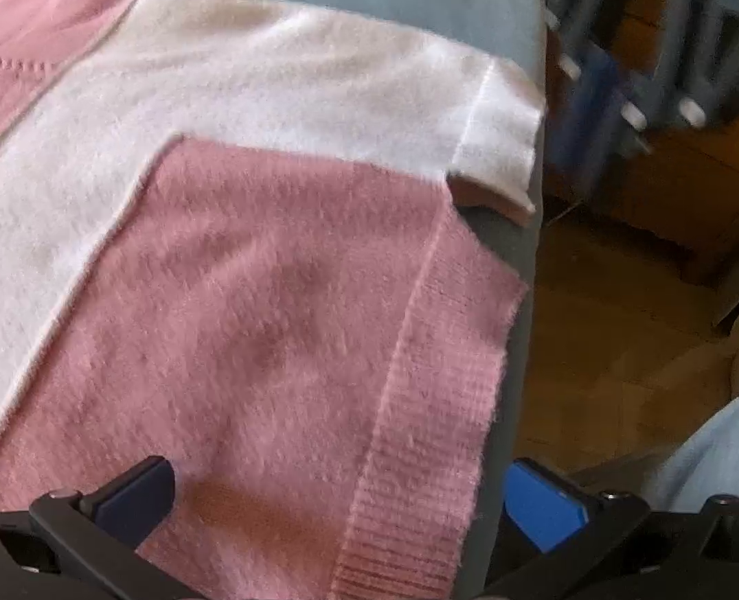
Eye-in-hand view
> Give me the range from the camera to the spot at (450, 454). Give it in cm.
15.2cm
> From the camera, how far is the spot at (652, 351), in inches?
30.2in
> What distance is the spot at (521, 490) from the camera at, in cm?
11.9cm
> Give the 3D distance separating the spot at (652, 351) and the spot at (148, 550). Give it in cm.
84.4cm
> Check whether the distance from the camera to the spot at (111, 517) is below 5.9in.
Yes
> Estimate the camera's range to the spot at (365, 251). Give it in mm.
188mm
